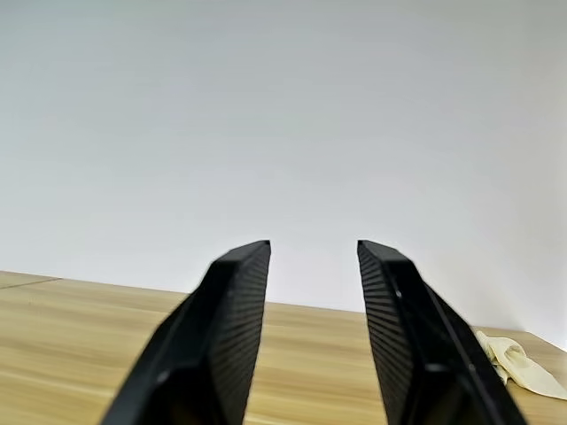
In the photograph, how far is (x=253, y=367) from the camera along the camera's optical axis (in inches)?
3.14

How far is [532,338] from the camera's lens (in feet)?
2.05

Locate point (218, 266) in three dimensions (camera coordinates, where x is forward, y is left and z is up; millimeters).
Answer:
(70, 17, -10)

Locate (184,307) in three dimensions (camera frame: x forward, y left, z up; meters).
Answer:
(0.063, 0.024, -0.019)

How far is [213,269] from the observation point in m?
0.07

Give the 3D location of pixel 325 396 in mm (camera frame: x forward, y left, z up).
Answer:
(337, -50, -211)

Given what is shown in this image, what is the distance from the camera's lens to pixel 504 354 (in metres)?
0.44

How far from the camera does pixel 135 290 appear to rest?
67.6cm

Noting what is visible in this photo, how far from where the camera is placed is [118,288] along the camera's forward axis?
68.7 cm

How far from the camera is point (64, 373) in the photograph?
13.81 inches

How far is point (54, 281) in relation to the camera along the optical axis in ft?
2.30

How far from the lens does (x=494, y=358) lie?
0.45m
